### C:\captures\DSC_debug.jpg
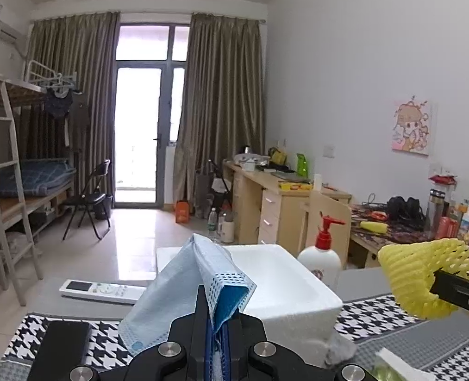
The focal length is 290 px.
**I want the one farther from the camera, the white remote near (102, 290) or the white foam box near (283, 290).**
The white remote

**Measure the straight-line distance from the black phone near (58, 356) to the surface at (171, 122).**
3610 millimeters

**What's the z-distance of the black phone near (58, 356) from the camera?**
293 millimeters

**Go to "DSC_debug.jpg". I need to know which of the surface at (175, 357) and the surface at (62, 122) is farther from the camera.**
The surface at (62, 122)

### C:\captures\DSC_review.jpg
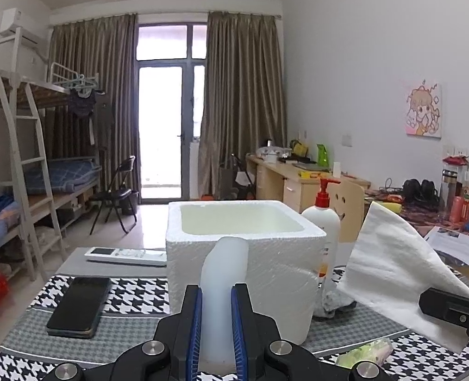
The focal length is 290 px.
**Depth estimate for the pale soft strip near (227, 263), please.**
128 millimeters

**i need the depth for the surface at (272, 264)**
292 millimeters

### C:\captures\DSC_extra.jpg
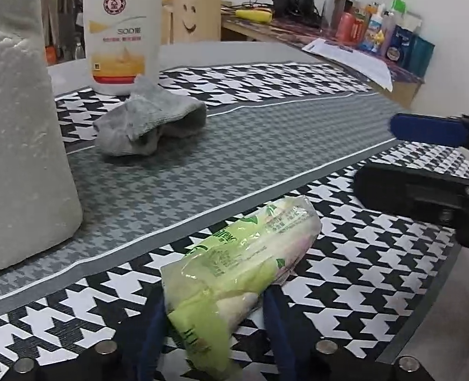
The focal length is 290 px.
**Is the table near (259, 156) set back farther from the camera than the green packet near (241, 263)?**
Yes

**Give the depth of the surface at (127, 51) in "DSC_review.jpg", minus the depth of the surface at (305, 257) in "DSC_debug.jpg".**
2884 millimeters

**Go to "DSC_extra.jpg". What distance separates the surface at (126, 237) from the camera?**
144 millimeters

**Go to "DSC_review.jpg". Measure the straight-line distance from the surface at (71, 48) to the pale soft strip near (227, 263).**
4260 millimeters

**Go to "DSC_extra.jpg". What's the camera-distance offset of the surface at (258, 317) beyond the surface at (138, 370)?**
59 millimeters

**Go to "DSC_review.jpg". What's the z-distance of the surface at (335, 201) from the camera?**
1251 millimeters

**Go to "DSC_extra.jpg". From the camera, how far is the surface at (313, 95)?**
348 millimeters

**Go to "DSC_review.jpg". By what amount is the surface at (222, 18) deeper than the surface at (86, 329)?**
3086 millimeters

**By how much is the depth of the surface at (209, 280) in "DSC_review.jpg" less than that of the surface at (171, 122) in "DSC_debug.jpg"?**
3548 millimeters

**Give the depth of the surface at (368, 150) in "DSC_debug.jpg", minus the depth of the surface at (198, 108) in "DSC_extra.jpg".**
1530 millimeters

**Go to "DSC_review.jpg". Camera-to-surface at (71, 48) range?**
3133 millimeters

